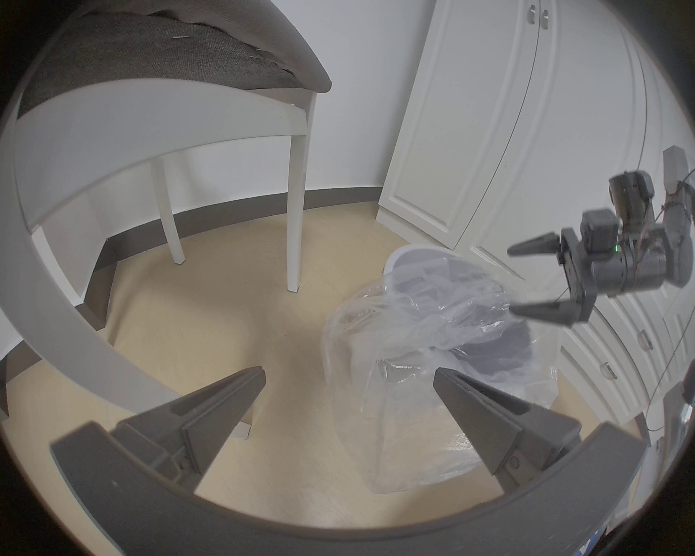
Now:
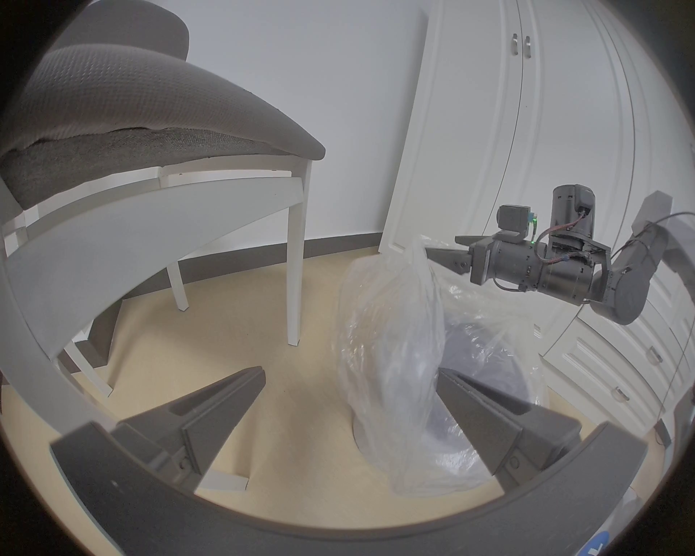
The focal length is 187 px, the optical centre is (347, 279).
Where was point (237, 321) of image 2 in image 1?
[235, 270]
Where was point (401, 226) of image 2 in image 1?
[404, 178]
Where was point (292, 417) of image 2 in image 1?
[292, 361]
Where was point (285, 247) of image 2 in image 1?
[283, 194]
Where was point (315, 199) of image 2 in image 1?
[314, 148]
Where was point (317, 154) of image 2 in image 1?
[324, 85]
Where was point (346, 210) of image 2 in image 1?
[346, 161]
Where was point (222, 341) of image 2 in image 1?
[221, 290]
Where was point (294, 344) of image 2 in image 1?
[294, 290]
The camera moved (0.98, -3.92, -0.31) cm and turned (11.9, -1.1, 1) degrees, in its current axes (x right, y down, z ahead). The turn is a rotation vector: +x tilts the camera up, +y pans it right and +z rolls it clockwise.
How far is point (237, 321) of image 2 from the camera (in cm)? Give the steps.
Match in image 1: (235, 270)
Lens distortion: too large to triangulate
Estimated depth ≈ 47.5 cm
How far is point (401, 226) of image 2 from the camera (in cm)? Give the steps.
Match in image 1: (404, 178)
Lens distortion: too large to triangulate
Estimated depth ≈ 75.0 cm
